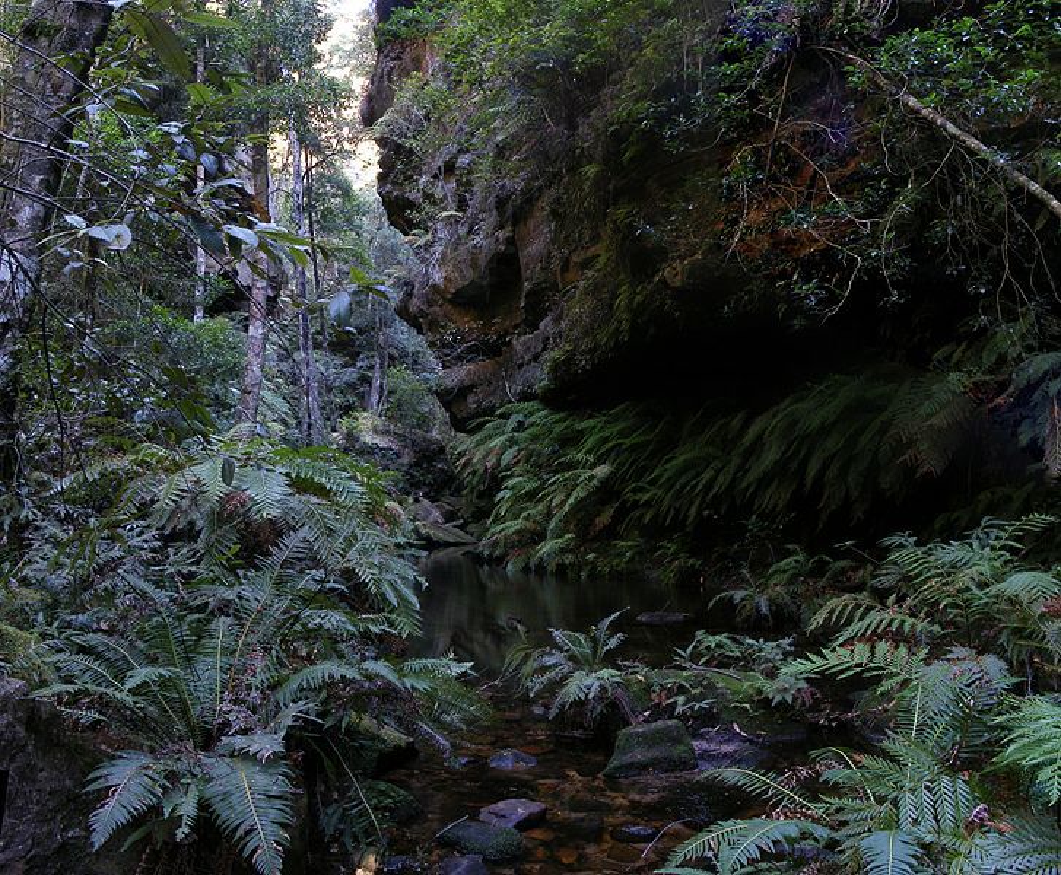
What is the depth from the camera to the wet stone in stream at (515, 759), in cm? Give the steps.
Edges: (488, 760), (536, 760)
True span parallel to the image plane ≈ 24.8 cm
Apparent span = 536 - 488 = 48 px
Focal length ≈ 700 px
Distance = focal length × true span / apparent span = 700 × 24.8 / 48 = 361.7 cm
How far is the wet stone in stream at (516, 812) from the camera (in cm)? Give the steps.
Edges: (481, 809), (544, 817)
True span parallel to the image plane ≈ 26.8 cm
Apparent span = √((544 - 481)² + (817 - 809)²) = 64 px
Distance = focal length × true span / apparent span = 700 × 26.8 / 64 = 293.1 cm
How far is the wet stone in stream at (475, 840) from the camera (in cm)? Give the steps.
Edges: (440, 833), (522, 853)
True span parallel to the image plane ≈ 32.5 cm
Apparent span = √((522 - 440)² + (853 - 833)²) = 84 px
Distance = focal length × true span / apparent span = 700 × 32.5 / 84 = 270.8 cm
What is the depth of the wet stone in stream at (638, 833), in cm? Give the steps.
Edges: (613, 832), (658, 835)
True span parallel to the image plane ≈ 18.2 cm
Apparent span = √((658 - 613)² + (835 - 832)²) = 45 px
Distance = focal length × true span / apparent span = 700 × 18.2 / 45 = 283.1 cm
